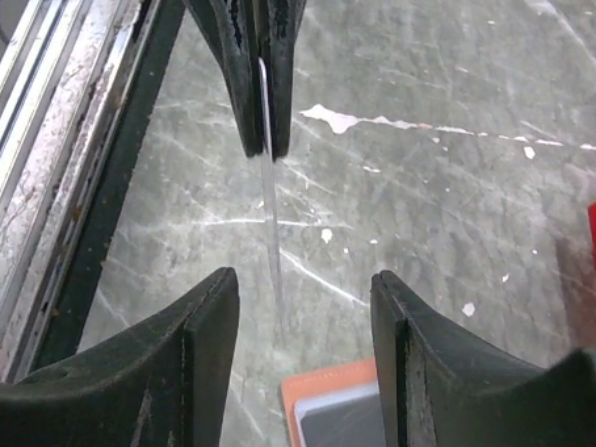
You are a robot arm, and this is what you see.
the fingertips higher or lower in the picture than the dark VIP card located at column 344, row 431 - higher
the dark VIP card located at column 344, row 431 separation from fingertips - 6.0 inches
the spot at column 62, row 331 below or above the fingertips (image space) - below
